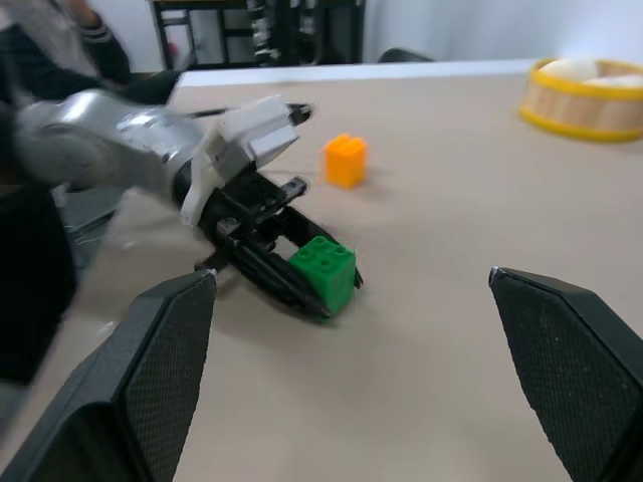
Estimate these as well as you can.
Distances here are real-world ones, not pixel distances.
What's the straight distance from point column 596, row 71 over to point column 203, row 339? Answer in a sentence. From point column 596, row 71 to point column 203, row 339 it is 25.2 inches.
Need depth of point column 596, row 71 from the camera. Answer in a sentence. Point column 596, row 71 appears at a camera distance of 20.6 inches.
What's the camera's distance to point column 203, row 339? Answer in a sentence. Along the camera's viewing axis, point column 203, row 339 is 3.5 inches out.
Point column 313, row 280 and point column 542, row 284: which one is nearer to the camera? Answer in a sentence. Between point column 313, row 280 and point column 542, row 284, the one that comes first in depth is point column 542, row 284.
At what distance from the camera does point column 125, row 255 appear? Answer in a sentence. Point column 125, row 255 lies at roughly 11.6 inches from the camera.
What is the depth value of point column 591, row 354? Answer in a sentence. Seen from the camera, point column 591, row 354 lies at a depth of 2.6 inches.
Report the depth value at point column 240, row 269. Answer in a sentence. Seen from the camera, point column 240, row 269 lies at a depth of 9.8 inches.
